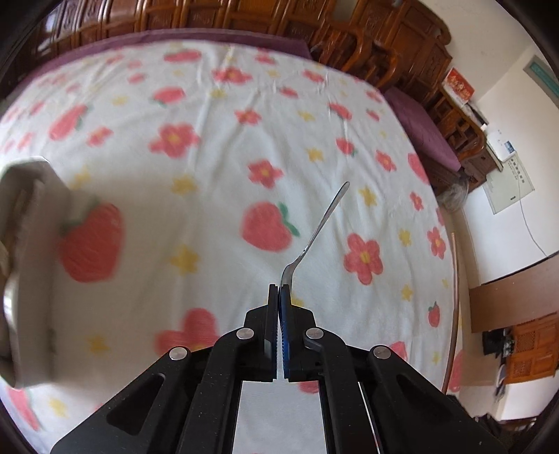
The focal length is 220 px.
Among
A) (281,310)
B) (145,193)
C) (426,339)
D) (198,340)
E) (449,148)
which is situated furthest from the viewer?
(449,148)

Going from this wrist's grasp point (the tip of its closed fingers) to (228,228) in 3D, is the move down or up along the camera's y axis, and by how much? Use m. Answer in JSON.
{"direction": "up", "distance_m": 0.042}

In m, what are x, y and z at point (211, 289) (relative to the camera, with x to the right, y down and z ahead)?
(-0.053, 0.041, 0.161)

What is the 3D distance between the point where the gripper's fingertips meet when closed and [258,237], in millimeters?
70

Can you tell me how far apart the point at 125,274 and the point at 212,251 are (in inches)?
3.12

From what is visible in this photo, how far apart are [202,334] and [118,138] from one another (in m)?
0.23

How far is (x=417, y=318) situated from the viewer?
0.695 feet

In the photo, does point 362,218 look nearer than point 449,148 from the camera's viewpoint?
Yes

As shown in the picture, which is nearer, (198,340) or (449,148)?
(198,340)

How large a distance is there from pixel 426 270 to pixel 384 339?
0.408 ft

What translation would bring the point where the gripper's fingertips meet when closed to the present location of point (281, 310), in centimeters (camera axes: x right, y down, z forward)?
(0.1, 0.1, -3.0)

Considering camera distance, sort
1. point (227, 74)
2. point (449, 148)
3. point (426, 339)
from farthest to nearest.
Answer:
point (449, 148) → point (227, 74) → point (426, 339)

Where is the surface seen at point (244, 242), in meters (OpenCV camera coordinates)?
(-0.030, 0.004, 0.183)

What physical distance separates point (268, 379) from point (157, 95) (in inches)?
13.34

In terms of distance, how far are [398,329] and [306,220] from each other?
0.526ft

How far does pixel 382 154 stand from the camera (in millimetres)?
305

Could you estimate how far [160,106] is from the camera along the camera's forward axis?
211 mm

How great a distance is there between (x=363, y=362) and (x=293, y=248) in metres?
0.13

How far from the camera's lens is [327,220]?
0.22m

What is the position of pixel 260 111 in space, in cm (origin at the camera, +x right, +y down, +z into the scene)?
(-2.6, -17.1, 25.4)

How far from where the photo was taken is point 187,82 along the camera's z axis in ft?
0.79

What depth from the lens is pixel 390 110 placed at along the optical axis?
408mm

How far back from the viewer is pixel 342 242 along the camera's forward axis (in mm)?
214

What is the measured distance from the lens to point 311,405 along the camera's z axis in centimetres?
14.5

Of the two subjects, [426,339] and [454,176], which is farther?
[454,176]

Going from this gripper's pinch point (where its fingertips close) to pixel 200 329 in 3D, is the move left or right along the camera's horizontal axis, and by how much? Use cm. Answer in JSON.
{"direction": "left", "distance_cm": 6.0}

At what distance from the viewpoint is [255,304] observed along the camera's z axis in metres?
0.17
